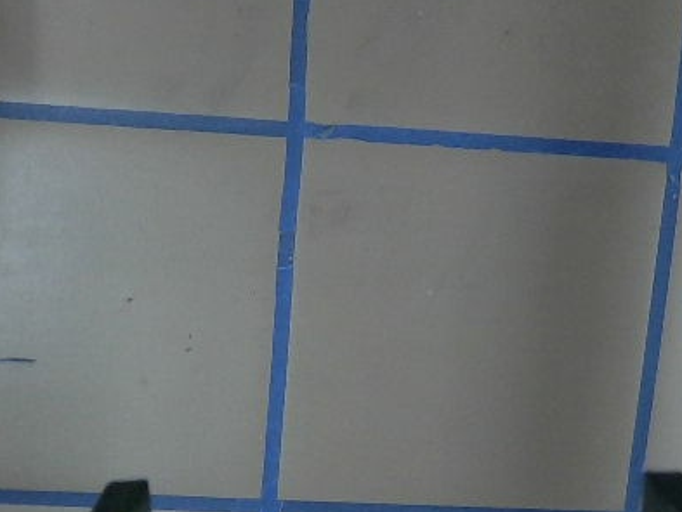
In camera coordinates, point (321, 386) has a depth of 51.4 cm.
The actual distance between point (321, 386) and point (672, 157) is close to 26.2 cm.
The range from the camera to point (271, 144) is 48.3 cm.
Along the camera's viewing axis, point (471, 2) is 47.5 cm out.
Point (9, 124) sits 46.9 cm from the camera.
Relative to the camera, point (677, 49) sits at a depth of 49.0 cm.
